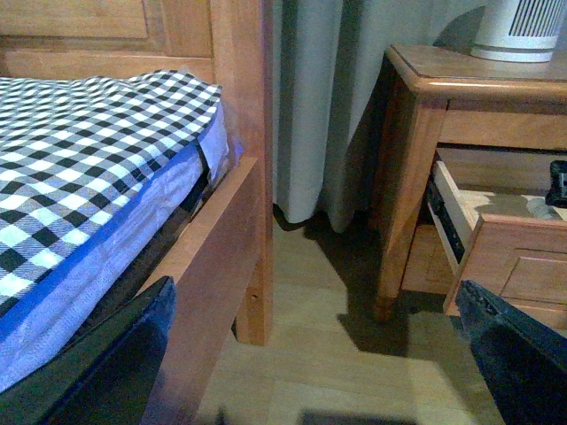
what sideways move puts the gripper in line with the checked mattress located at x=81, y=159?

left 14.3 centimetres

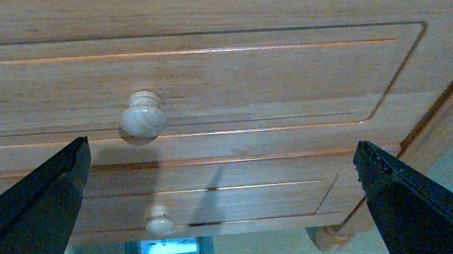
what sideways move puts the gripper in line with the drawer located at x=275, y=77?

right 3.4 centimetres

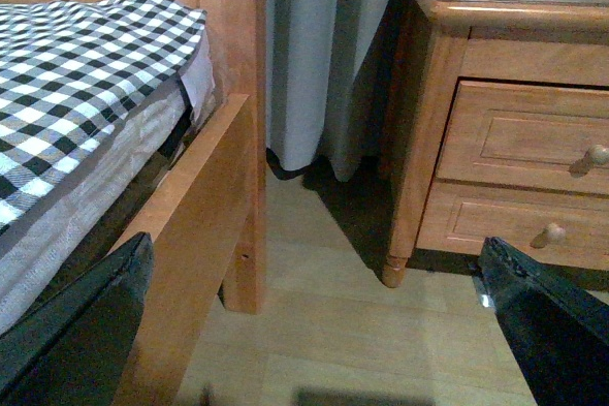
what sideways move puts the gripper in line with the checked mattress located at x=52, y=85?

left 14.5 centimetres

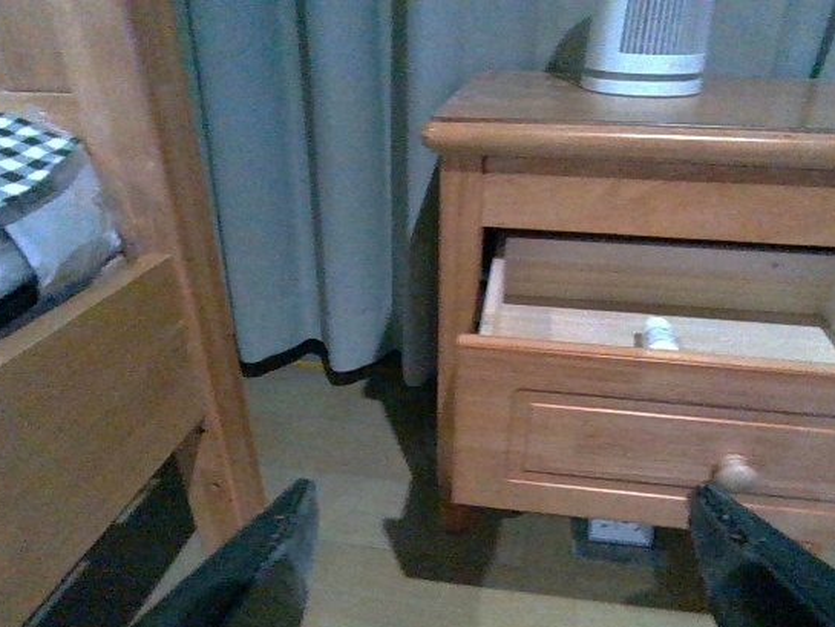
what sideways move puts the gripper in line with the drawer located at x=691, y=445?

right 15.3 centimetres

